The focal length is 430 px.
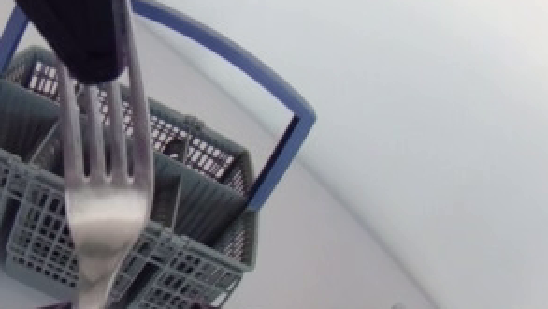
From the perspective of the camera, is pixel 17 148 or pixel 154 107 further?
pixel 154 107

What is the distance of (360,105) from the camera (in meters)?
0.717

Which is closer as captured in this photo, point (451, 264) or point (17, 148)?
point (17, 148)

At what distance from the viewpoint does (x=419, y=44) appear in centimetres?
65.7

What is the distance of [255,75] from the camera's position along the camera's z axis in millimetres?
273

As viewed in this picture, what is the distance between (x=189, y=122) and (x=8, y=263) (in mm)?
193

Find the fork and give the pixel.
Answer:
[98, 184]

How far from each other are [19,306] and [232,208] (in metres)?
0.182

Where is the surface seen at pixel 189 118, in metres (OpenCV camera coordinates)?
(-0.073, -0.031, 0.367)

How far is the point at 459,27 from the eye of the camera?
0.625 m

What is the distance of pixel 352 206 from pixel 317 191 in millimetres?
84

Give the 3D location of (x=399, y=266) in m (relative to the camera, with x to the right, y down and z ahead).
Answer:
(0.231, 0.186, 0.717)

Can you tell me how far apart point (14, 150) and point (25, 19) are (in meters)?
0.109

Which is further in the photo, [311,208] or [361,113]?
[361,113]

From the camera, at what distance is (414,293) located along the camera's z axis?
0.688m

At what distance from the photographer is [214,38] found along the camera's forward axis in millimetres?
261

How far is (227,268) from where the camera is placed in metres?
0.264

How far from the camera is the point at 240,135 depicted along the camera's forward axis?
0.697 metres
